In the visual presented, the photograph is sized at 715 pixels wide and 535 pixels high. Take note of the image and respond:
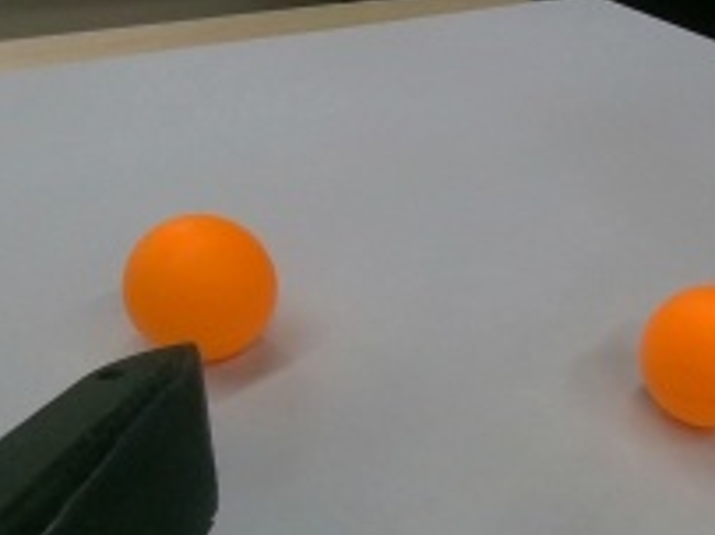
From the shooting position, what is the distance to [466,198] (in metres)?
0.308

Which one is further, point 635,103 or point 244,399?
point 635,103

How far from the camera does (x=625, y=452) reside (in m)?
0.195

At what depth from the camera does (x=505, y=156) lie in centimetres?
34.4

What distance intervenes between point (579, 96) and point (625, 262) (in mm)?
166

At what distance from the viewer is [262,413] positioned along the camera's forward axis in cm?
20.3

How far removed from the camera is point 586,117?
0.391m

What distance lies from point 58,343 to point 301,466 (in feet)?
0.267

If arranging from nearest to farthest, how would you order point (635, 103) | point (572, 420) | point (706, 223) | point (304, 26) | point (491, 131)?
1. point (572, 420)
2. point (706, 223)
3. point (491, 131)
4. point (635, 103)
5. point (304, 26)

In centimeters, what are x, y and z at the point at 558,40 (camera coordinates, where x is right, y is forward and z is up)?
(13.3, 49.6, 14.9)

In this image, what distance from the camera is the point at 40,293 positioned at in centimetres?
24.3

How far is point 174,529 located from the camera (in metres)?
0.076

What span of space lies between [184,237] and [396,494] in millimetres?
85

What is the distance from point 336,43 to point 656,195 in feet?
0.680

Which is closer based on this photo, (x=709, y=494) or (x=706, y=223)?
(x=709, y=494)

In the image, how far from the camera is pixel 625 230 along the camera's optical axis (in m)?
0.296

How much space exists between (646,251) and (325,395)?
0.146m

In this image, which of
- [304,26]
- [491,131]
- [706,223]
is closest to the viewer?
[706,223]

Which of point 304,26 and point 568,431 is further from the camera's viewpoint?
point 304,26

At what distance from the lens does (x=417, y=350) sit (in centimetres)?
22.8

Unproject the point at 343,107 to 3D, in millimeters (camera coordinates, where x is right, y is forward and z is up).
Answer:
(-5, 374, 76)

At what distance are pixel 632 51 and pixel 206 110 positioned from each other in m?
0.293

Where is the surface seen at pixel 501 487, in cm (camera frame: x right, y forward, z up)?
(3.6, 18.4, -5.5)
